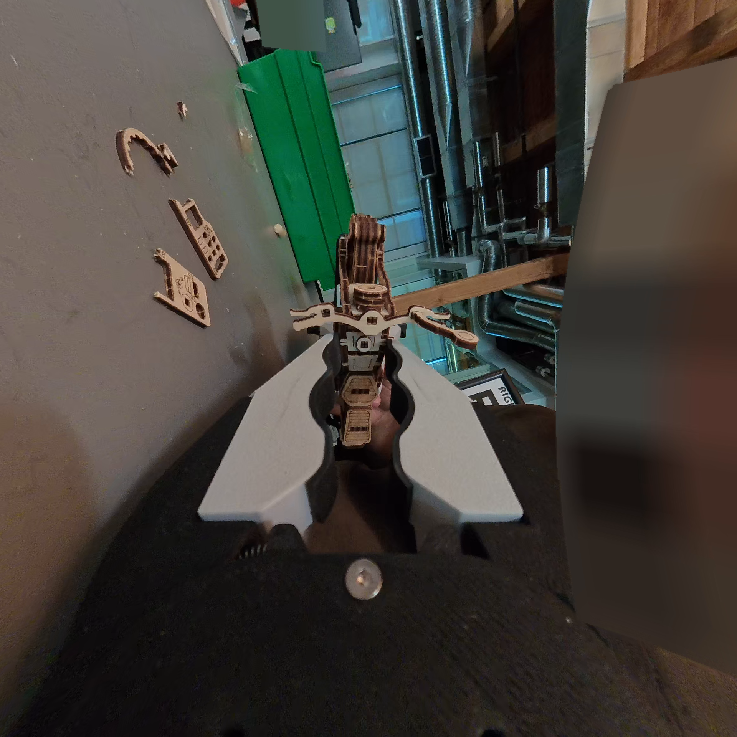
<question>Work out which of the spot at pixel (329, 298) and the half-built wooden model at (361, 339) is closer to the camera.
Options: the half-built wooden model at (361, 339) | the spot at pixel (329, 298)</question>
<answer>the half-built wooden model at (361, 339)</answer>
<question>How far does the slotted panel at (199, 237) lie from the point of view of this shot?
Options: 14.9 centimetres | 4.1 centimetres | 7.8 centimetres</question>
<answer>14.9 centimetres</answer>
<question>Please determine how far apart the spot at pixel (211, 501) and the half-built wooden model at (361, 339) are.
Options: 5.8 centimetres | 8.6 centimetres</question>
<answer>8.6 centimetres</answer>
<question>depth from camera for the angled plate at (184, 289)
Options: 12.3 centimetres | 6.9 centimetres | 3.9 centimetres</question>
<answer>12.3 centimetres</answer>
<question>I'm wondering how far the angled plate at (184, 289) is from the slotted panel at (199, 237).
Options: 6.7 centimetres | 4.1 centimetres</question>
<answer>4.1 centimetres</answer>
